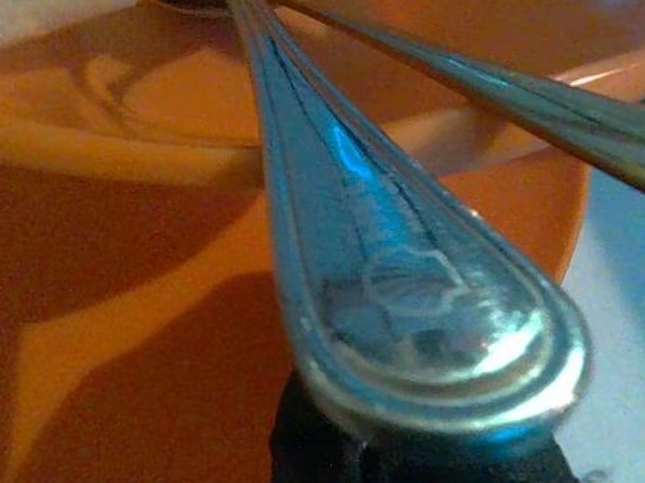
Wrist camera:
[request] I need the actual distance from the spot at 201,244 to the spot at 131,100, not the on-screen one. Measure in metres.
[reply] 0.044
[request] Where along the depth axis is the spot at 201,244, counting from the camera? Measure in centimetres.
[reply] 14.1
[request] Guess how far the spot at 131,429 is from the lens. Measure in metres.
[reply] 0.109
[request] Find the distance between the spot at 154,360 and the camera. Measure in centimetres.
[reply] 12.0
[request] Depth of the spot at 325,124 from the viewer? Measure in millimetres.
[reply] 72
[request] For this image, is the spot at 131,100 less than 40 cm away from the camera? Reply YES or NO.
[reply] YES
